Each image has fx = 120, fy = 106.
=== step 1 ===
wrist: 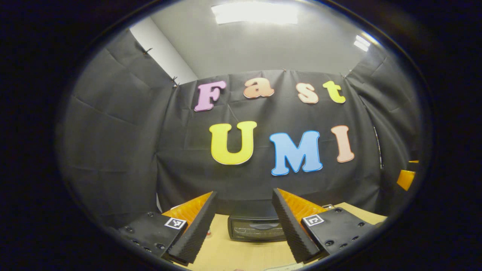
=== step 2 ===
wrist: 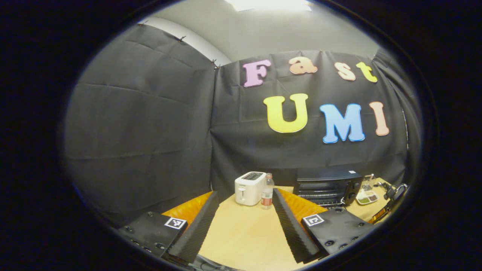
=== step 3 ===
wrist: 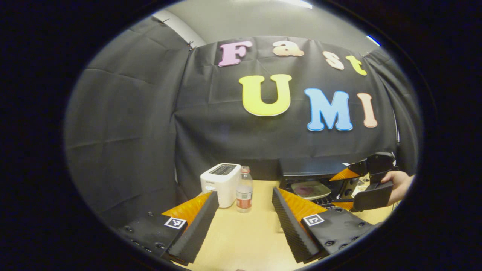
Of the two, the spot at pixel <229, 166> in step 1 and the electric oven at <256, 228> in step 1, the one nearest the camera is the electric oven at <256, 228> in step 1.
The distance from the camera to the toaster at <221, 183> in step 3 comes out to 43.8 centimetres.
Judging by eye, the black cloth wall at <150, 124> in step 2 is 55.7 centimetres from the camera.
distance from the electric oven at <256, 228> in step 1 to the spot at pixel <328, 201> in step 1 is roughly 59.7 centimetres
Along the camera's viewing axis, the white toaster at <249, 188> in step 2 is 58.3 centimetres out.
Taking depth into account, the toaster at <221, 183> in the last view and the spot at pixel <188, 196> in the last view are 74.7 centimetres apart.
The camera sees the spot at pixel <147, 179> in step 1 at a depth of 67.8 centimetres.
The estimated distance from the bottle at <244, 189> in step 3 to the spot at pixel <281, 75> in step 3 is 80.8 centimetres.
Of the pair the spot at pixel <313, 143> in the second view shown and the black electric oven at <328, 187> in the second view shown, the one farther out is the spot at pixel <313, 143> in the second view shown.
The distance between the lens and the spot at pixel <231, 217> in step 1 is 40.7 centimetres.
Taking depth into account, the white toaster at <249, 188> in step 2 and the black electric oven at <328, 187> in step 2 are 49.0 centimetres apart.
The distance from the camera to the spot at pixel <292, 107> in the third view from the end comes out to 85.5 centimetres.
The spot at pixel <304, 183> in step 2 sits 47.3 centimetres from the camera.
